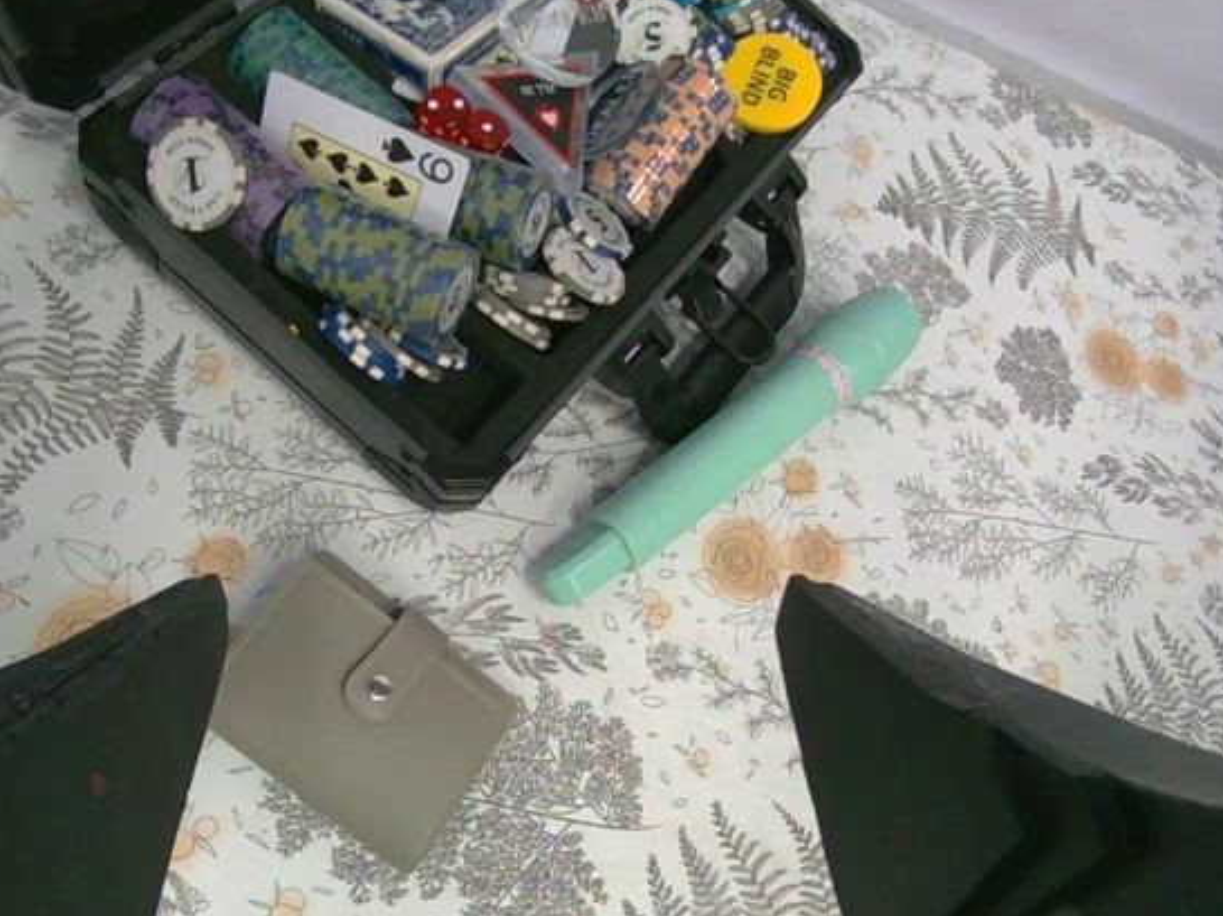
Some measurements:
Wider than 0.05 m? I mean the mint-green tube. Return a boolean.

False

Does a 0.2 m opening suffice to grasp the card holder across its width? Return a boolean.

True

Which of the black hard case or the mint-green tube is the shorter distance from the camera?

The black hard case

